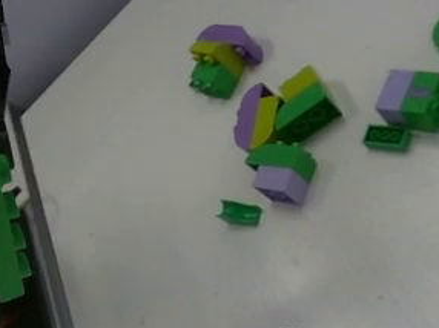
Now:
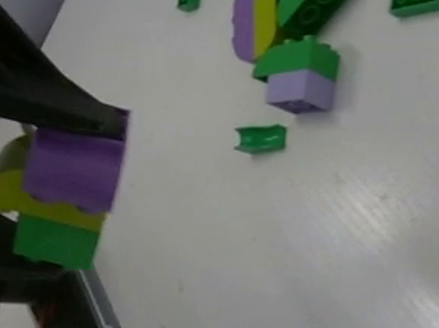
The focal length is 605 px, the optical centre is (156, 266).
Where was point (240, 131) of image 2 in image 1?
[224, 202]
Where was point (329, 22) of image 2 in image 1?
[313, 136]
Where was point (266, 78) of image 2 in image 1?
[256, 167]
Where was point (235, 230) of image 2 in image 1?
[202, 283]
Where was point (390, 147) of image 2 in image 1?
[342, 246]
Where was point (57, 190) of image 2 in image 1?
moved
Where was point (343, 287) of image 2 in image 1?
out of view
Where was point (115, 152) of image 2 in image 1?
moved
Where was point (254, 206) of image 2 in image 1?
[222, 266]
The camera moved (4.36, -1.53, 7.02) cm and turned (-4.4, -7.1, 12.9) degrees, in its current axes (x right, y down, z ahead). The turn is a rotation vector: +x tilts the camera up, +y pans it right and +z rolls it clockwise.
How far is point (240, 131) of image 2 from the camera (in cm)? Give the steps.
In image 1: (224, 202)
Lens distortion: small
Corrected for the turn = (224, 202) rotated by (4.4, 7.1, -12.9) degrees = (280, 130)
Shift in x = 280 - 240 = 40 px
Pixels from centre = 280 - 156 = 124 px
Depth = (focal length * move right - pixels from centre * move ahead) / shift = (605 * 4.36 - 124 * 7.02) / 40 = (2637.8 - 870.48) / 40 = 1767.32 / 40 = 44.2 cm
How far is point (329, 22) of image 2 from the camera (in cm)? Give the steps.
In image 1: (313, 136)
Lens distortion: small
Corrected for the turn = (313, 136) rotated by (4.4, 7.1, -12.9) degrees = (359, 38)
Shift in x = 359 - 329 = 30 px
Pixels from centre = 359 - 156 = 203 px
Depth = (focal length * move right - pixels from centre * move ahead) / shift = (605 * 4.36 - 203 * 7.02) / 30 = (2637.8 - 1425.06) / 30 = 1212.74 / 30 = 40.4 cm
